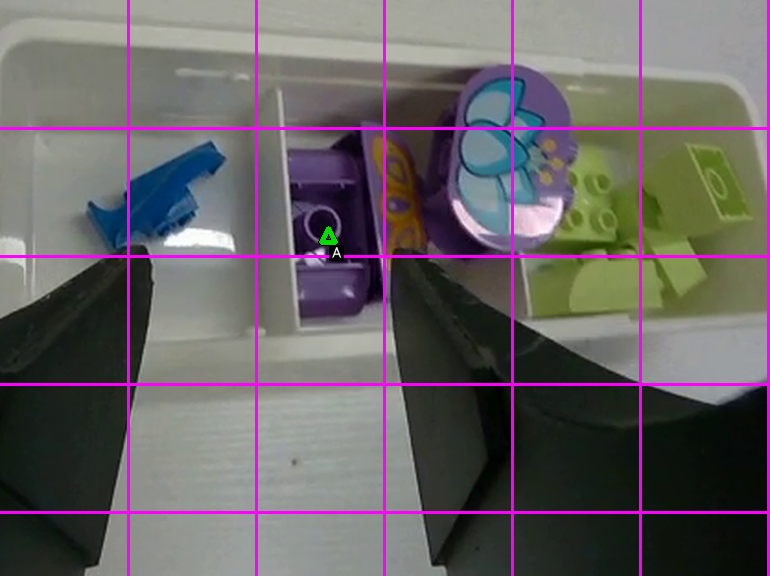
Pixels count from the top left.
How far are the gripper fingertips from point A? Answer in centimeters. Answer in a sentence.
The separation between the fingertips and point A measures 10.4 cm.
